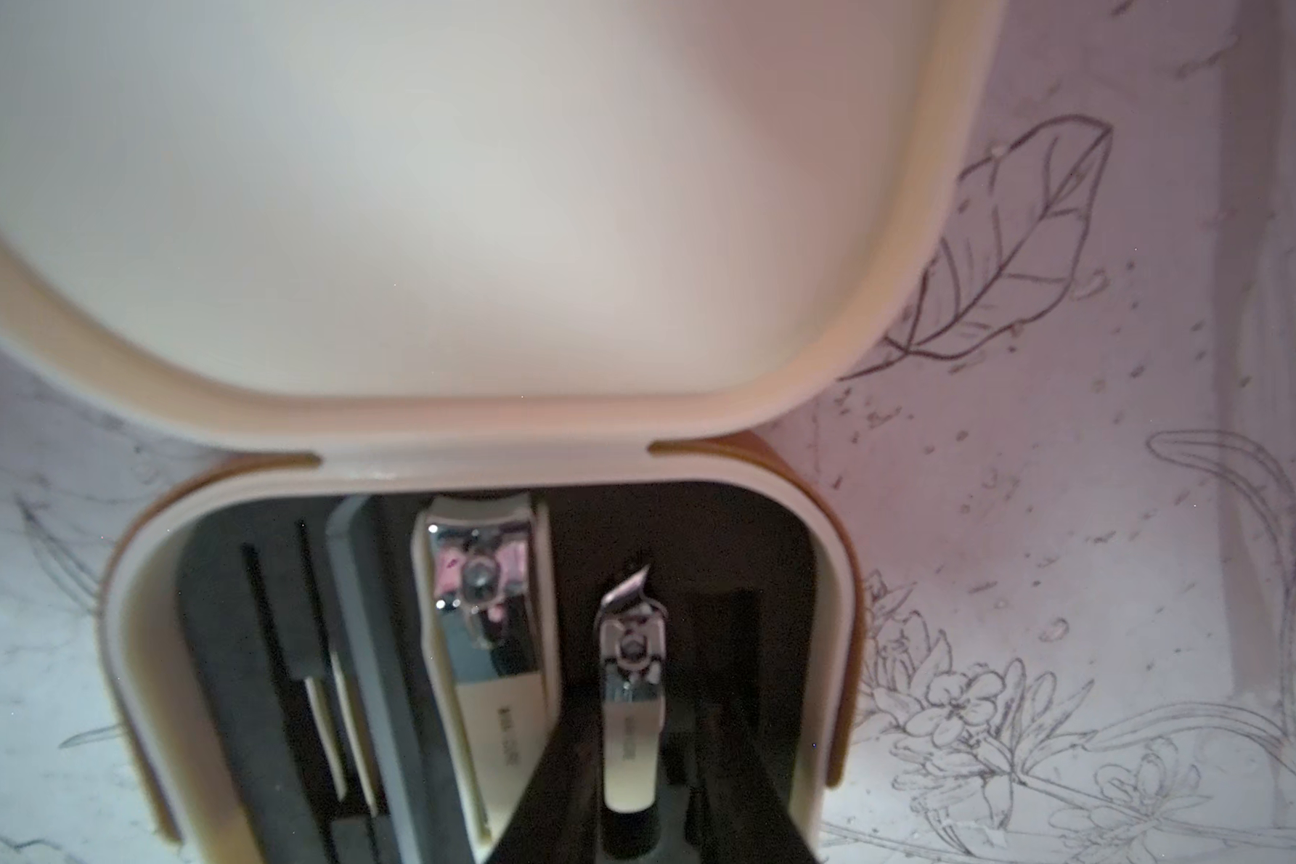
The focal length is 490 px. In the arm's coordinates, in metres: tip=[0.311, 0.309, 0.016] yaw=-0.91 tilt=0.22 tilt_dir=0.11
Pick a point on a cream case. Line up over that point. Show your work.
Cream case: at (125, 641)
Spot straight below the gripper: (653, 704)
Error right in the picture ≈ -0.072 m
Error up in the picture ≈ 0.031 m
Picture right, in the arm's axes = (cos(yaw), sin(yaw)) = (cos(-0.91), sin(-0.91)) = (0.614, -0.790)
Picture up, in the arm's axes = (-sin(yaw), cos(yaw)) = (0.790, 0.614)
Move = error right × picture right + error up × picture up = -0.072 × (0.614, -0.790) + 0.031 × (0.790, 0.614) = (-0.020, 0.076) m
Goal = tip + move = (0.311, 0.309) + (-0.020, 0.076) = (0.291, 0.385) m
Distance to move = √((-0.020)² + 0.076²) = 0.079 m
Lined up to begin with (within 0.02 m)? 0.079 ≥ 0.02, so no
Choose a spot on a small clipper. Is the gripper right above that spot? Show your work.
Small clipper: at (631, 665)
Spot straight below the gripper: (653, 704)
Error right in the picture ≈ -0.004 m
Error up in the picture ≈ 0.017 m
Picture right, in the arm's axes = (cos(yaw), sin(yaw)) = (cos(-0.91), sin(-0.91)) = (0.614, -0.790)
Picture up, in the arm's axes = (-sin(yaw), cos(yaw)) = (0.790, 0.614)
Move = error right × picture right + error up × picture up = -0.004 × (0.614, -0.790) + 0.017 × (0.790, 0.614) = (0.011, 0.014) m
Goal = tip + move = (0.311, 0.309) + (0.011, 0.014) = (0.322, 0.323) m
Distance to move = √(0.011² + 0.014²) = 0.018 m
Lined up (within 0.02 m)? 0.018 < 0.02, so yes
